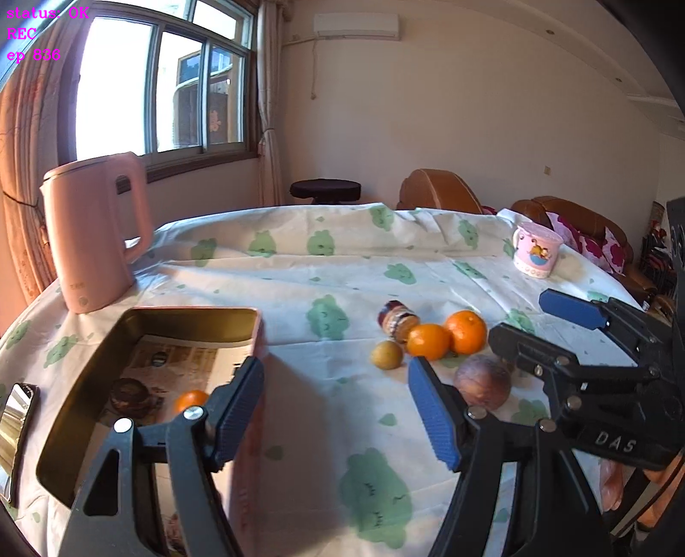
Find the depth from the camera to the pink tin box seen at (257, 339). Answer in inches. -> About 7.3 inches
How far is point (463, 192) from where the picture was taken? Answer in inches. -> About 49.6 inches
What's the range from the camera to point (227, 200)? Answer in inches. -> About 68.7 inches
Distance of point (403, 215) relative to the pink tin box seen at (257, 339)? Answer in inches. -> About 14.9 inches
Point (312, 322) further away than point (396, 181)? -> Nope
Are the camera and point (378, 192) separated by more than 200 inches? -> Nope
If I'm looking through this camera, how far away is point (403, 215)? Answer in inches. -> About 18.3 inches
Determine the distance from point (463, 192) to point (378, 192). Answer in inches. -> About 49.2 inches
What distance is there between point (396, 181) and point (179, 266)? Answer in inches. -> About 93.5 inches
